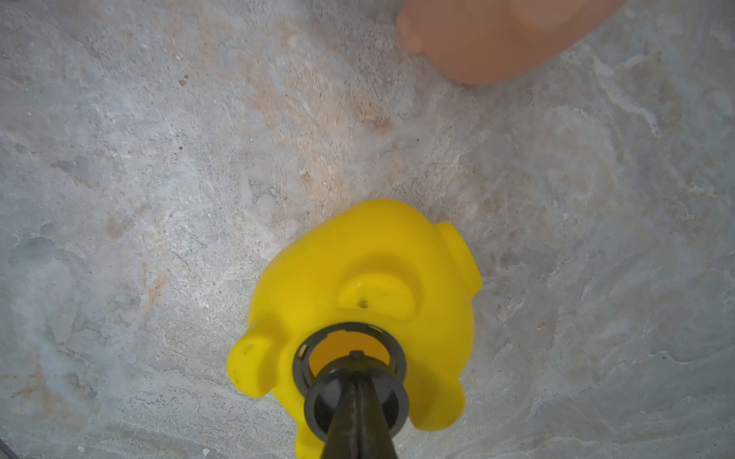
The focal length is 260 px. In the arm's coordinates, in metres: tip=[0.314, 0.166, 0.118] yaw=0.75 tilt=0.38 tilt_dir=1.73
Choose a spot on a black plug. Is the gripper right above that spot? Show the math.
Black plug: at (318, 401)
Spot straight below the gripper: (326, 291)
Error right in the image ≈ -0.015 m
Error up in the image ≈ -0.001 m
Image right, in the arm's axes = (cos(yaw), sin(yaw)) = (cos(0.75), sin(0.75)) = (0.732, 0.682)
Image up, in the arm's axes = (-sin(yaw), cos(yaw)) = (-0.682, 0.732)
Move = error right · image right + error up · image up = -0.015 · (0.732, 0.682) + (-0.001) · (-0.682, 0.732) = (-0.010, -0.011) m
Target = tip + move = (0.314, 0.166) + (-0.010, -0.011) = (0.304, 0.155) m
Distance to move = √((-0.010)² + (-0.011)²) = 0.015 m
Lined up (within 0.02 m)? 0.015 < 0.02, so yes
